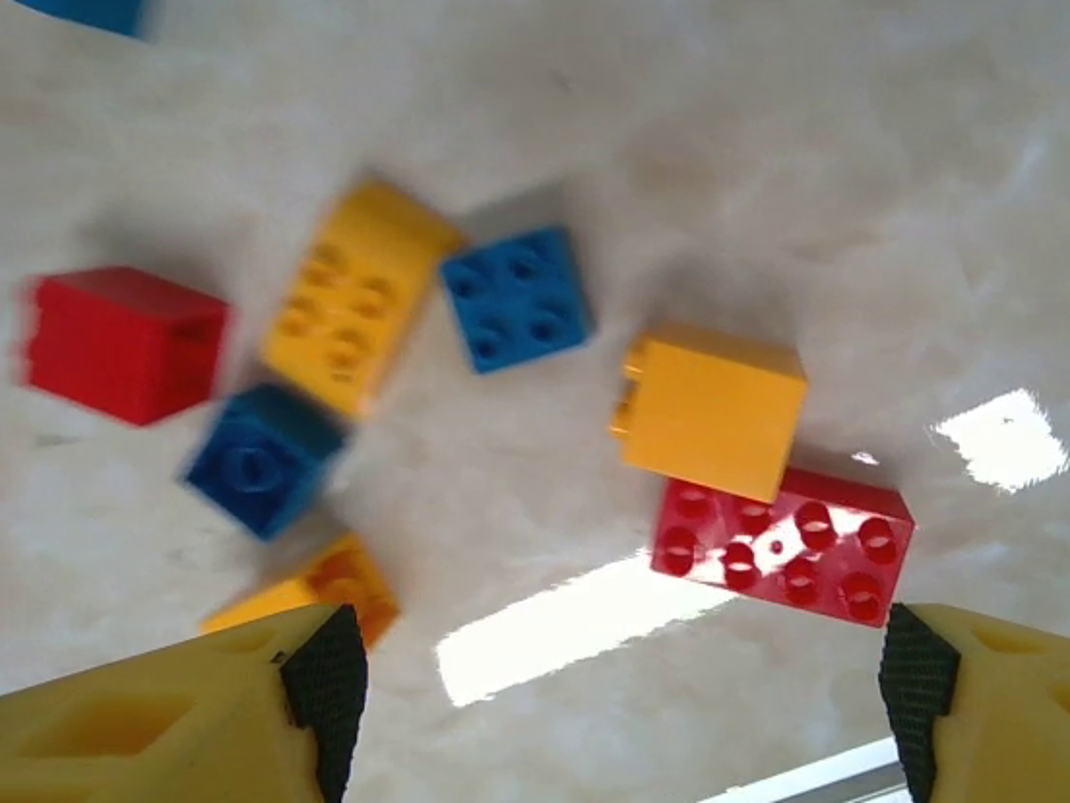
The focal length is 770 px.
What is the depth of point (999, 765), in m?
0.07
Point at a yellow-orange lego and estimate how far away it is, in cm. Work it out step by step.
Pixel: (708, 412)
Opposite edges: (630, 385), (794, 430)
Size in pixels = √((794 - 630)² + (430 - 385)²) = 170 px
True size ≈ 4.0 cm
Distance from the camera = focal length · true size / size in pixels = 770 · 4.0 / 170 = 18.1 cm
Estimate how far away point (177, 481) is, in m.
0.24
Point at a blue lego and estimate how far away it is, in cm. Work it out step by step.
Pixel: (514, 288)
Opposite edges: (458, 319), (578, 280)
Size in pixels = √((578 - 458)² + (319 - 280)²) = 126 px
True size ≈ 3.3 cm
Distance from the camera = focal length · true size / size in pixels = 770 · 3.3 / 126 = 20.2 cm
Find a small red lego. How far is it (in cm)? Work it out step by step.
Pixel: (820, 549)
Opposite edges: (664, 504), (901, 563)
Size in pixels = √((901 - 664)² + (563 - 504)²) = 244 px
True size ≈ 6.1 cm
Distance from the camera = focal length · true size / size in pixels = 770 · 6.1 / 244 = 19.2 cm
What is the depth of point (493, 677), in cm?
24.0
